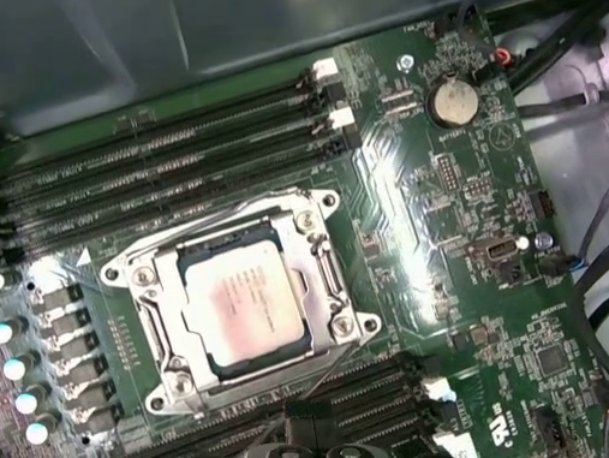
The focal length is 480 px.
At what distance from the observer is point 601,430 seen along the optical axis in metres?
0.222

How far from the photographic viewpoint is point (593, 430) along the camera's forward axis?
0.221 metres

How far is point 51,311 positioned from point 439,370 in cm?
15.7

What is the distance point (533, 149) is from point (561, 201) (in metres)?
0.028

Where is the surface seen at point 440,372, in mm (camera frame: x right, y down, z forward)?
(54, 57, 193)

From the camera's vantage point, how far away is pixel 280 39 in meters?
0.185

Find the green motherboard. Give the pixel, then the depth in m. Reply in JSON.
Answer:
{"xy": [466, 214], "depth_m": 0.214}

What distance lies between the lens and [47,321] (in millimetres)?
184

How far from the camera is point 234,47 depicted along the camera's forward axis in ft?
0.582

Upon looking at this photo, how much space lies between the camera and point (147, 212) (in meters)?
0.190

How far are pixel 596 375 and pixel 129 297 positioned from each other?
0.210 m

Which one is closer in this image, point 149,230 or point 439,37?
point 149,230

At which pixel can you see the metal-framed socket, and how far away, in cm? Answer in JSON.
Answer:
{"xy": [145, 287], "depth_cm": 18.6}

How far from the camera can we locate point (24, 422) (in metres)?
0.183

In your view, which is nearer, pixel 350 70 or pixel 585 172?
pixel 350 70

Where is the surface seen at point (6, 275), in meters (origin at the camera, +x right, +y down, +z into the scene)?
(-0.116, 0.018, 0.179)

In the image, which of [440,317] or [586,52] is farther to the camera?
[586,52]

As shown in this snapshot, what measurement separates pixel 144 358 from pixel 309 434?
0.090m

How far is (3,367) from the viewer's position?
0.182 meters
